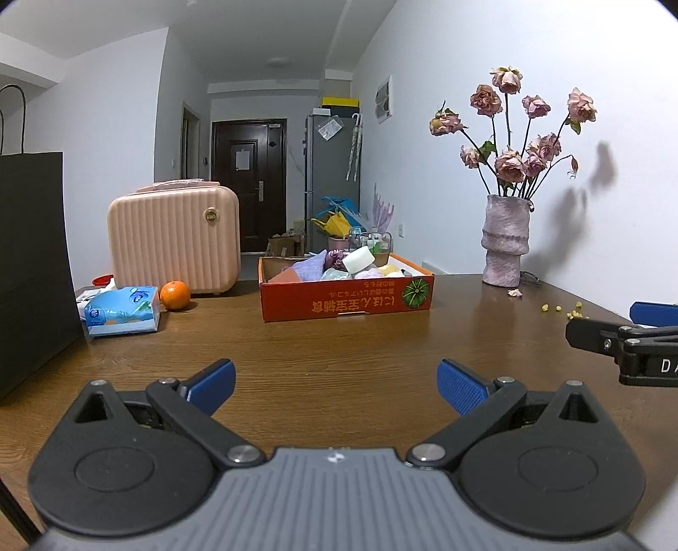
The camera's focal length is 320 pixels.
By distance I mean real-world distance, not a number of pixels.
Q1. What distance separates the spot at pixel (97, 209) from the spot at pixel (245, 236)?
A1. about 2.63 meters

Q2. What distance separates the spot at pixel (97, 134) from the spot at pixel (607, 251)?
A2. about 3.53 meters

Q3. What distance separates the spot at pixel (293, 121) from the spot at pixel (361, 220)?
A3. about 2.70 meters

